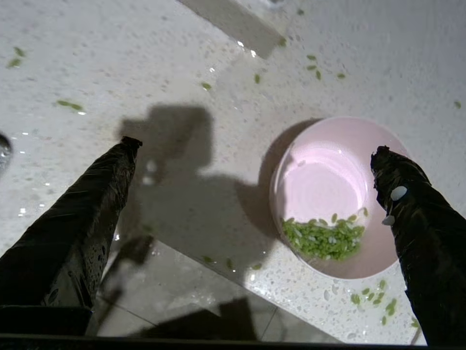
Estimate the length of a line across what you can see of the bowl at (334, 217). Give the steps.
Actual span ≈ 14.3 cm
Edge pixels: (329, 275), (343, 116)
Span in pixels = √((343 − 329)² + (275 − 116)²) = 160 px
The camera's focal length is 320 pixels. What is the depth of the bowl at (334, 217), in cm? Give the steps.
Depth = focal length × actual span / span in pixels = 320 × 14.3 / 160 = 28.6 cm
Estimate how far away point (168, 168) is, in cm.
26.8
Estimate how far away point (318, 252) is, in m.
0.287
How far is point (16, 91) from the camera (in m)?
0.244
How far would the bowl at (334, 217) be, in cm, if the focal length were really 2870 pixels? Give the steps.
Depth = focal length × actual span / span in pixels = 2870 × 14.3 / 160 = 256.5 cm
